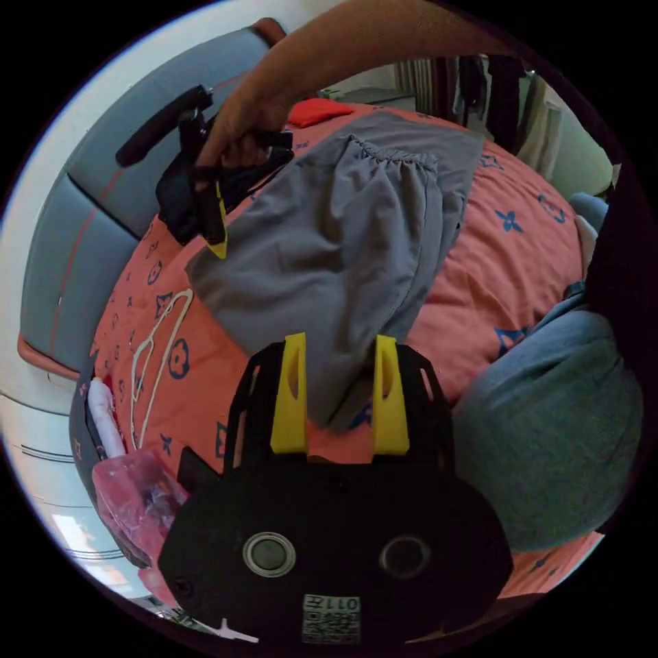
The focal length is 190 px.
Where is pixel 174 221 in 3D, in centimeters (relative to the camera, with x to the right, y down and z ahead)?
(-34.9, -25.3, 29.7)

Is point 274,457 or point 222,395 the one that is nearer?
point 274,457

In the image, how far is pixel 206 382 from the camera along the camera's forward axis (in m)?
0.246

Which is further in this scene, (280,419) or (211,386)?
(211,386)

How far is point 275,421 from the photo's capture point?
70mm

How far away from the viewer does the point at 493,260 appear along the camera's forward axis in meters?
0.188

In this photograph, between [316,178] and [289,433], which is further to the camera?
[316,178]

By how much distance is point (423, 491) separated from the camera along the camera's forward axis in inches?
1.64

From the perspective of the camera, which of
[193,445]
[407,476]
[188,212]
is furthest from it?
[188,212]

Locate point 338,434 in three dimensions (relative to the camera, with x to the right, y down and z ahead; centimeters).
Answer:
(0.7, 10.2, 18.2)

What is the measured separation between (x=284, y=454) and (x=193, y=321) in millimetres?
315

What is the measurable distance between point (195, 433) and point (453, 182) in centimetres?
56.4

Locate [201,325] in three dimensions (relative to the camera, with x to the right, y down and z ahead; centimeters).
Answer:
(-21.2, -1.6, 27.2)

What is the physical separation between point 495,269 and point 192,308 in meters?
0.466

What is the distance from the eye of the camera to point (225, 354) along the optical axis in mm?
247

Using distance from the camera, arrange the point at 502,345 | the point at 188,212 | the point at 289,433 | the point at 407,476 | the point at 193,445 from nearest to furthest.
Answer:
the point at 407,476
the point at 289,433
the point at 502,345
the point at 193,445
the point at 188,212

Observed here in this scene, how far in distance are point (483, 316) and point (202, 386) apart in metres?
0.388

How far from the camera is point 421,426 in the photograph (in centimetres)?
6.7

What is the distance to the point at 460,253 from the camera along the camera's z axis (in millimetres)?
202

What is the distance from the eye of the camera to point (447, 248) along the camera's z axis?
20.2 cm

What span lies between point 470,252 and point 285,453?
0.928 feet

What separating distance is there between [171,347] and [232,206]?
32.8 cm

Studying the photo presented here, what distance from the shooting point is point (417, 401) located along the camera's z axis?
0.077 metres
